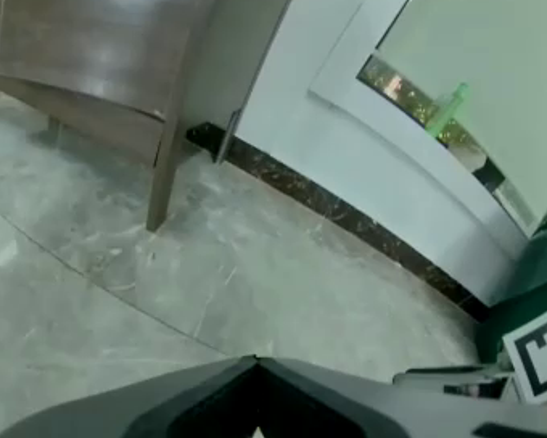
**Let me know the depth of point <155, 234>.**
Its depth is about 43.9 cm.

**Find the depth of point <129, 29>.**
Maybe 24.9 cm.

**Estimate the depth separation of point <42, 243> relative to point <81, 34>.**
By about 4.9 cm.

